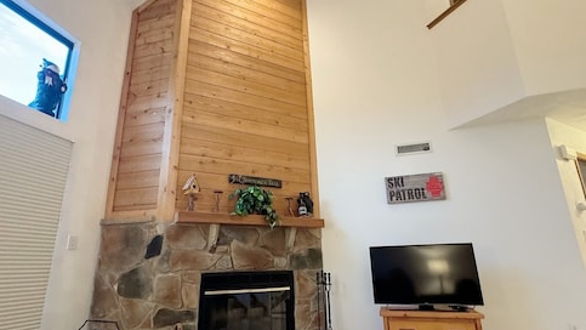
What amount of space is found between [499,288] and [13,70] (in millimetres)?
4730

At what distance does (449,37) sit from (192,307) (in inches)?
155

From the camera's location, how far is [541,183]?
3.12 meters

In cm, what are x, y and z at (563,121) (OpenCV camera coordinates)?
(284, -45, 339)

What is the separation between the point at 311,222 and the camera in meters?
3.34

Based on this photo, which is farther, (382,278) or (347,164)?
(347,164)

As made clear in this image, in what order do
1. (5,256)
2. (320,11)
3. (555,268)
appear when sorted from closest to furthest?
1. (5,256)
2. (555,268)
3. (320,11)

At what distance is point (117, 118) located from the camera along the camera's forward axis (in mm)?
3397

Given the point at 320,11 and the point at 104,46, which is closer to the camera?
the point at 104,46

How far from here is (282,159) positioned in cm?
363

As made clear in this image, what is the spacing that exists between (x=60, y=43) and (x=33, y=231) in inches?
71.6

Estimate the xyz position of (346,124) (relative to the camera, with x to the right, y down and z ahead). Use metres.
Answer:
(0.66, -0.50, 3.94)

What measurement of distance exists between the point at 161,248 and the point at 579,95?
3.97 metres

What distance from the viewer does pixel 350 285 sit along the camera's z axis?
3.37m

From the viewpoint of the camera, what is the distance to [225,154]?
10.8ft

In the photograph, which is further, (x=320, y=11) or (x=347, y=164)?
(x=320, y=11)

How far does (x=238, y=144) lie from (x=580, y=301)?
3500mm

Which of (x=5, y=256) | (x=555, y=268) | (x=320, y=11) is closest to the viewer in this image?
(x=5, y=256)

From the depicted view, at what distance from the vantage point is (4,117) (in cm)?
232

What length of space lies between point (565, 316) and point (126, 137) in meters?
4.55

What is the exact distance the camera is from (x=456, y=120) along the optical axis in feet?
11.4

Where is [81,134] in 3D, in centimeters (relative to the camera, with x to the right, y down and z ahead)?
(-202, -29, 296)

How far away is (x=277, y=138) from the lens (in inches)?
145
